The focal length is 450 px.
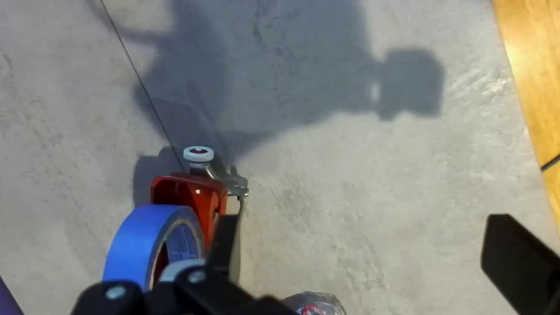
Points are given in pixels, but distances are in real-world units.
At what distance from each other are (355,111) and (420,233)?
0.307 ft

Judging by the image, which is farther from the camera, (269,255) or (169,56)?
(269,255)

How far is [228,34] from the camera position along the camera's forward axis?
11.92 inches

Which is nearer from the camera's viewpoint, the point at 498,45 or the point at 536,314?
the point at 536,314

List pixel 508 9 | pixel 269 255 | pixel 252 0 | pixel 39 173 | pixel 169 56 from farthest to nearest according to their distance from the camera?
pixel 508 9
pixel 39 173
pixel 269 255
pixel 169 56
pixel 252 0

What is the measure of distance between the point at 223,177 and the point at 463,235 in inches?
6.70

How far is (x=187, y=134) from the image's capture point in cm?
33.1

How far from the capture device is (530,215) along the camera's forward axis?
0.285 m

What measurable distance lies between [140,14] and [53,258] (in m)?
0.228

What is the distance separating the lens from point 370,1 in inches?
10.85

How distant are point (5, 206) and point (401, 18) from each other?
356mm

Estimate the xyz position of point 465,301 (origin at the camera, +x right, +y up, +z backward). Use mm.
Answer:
(128, -100, -312)

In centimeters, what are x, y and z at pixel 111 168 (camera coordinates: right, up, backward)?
(-13.3, -0.9, -35.6)

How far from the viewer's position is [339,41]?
286 mm

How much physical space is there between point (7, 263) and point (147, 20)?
26.4 centimetres

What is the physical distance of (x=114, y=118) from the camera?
34.3 cm

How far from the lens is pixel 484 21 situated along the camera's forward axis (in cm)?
26.3

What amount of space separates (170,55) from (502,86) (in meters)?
0.213

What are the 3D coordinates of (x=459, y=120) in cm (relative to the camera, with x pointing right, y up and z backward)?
(11.0, 2.2, -28.0)

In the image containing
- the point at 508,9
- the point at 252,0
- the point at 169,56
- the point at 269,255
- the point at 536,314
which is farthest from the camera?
the point at 508,9

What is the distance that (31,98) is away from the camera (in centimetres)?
35.6

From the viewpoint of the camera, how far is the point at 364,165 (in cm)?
30.3

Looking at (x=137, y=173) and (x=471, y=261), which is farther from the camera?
(x=137, y=173)
